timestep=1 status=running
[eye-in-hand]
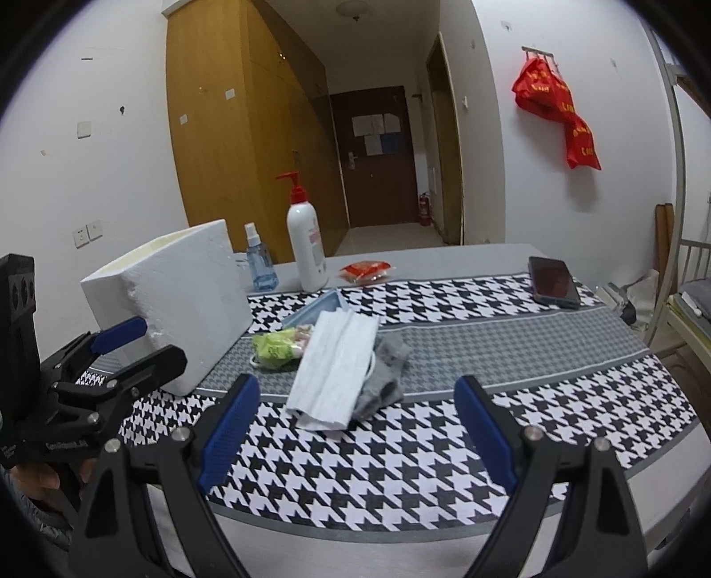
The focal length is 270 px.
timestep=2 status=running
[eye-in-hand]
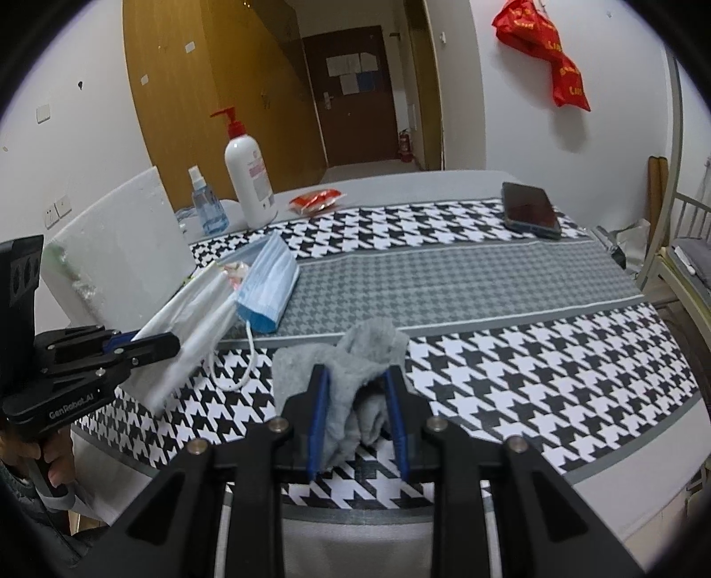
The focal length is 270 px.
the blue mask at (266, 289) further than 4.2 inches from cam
yep
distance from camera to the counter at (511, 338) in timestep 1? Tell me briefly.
Close to 11 inches.
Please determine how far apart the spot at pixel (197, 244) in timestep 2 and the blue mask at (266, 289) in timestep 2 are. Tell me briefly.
Roughly 11 inches in a straight line.
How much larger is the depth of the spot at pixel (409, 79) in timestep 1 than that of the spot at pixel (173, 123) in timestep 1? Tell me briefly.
Depth difference is 64 inches.
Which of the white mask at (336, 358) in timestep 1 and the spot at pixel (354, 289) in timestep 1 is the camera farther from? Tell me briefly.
I'd go with the spot at pixel (354, 289) in timestep 1.
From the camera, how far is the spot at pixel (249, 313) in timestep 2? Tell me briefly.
I'd estimate 8 inches.
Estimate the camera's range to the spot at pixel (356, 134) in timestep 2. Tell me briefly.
Depth: 127 inches.
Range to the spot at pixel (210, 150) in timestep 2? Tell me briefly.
Depth: 46 inches.
